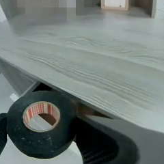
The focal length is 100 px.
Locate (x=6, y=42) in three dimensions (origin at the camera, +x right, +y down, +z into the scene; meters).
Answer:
(-0.233, -0.124, 0.250)

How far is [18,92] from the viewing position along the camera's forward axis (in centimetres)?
91.1

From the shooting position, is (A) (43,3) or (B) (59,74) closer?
(B) (59,74)

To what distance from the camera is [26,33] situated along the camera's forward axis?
0.898ft

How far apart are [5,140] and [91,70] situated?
0.134 metres

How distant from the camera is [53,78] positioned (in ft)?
0.472

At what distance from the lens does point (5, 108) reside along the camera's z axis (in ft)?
3.016

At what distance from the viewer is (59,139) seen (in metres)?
0.081

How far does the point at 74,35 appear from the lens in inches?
8.87

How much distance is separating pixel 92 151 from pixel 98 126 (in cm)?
2.2

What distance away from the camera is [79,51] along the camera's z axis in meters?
0.183

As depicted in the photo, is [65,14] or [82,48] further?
[65,14]

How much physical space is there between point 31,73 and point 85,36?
0.465 ft

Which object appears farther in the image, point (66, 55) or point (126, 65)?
point (66, 55)

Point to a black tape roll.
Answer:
(41, 123)

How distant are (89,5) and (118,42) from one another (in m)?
0.323

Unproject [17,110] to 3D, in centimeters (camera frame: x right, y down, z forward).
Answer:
(-6.0, 3.0, 8.7)

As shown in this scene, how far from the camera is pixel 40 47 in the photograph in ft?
0.672
